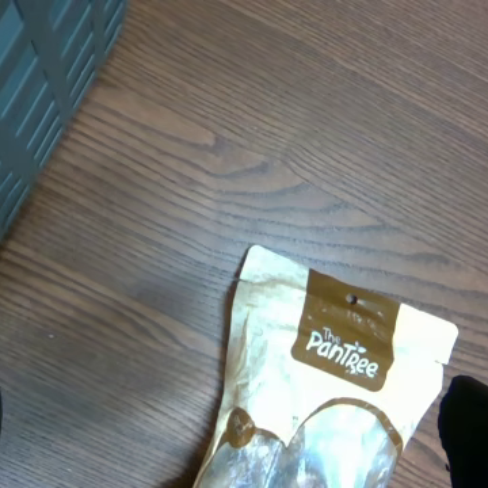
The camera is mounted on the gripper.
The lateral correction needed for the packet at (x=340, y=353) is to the right.
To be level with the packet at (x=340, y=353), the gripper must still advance 14.9 cm.
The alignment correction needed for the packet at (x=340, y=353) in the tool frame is 8.6 cm to the right and 11.1 cm down.
